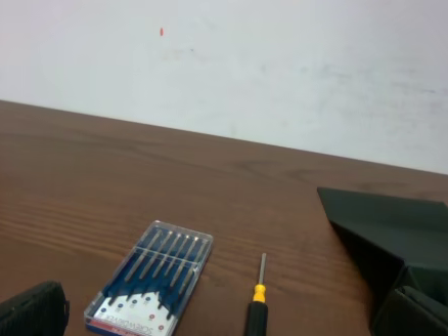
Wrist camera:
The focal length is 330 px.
Operator: Is the gripper going to be short of the black-handled screwdriver even after moving 170 millimeters in the direction it points?
Robot: no
Operator: Please state the horizontal and vertical adjustment that aligns the gripper's axis with the black-handled screwdriver.
Robot: 24 millimeters to the right and 150 millimeters down
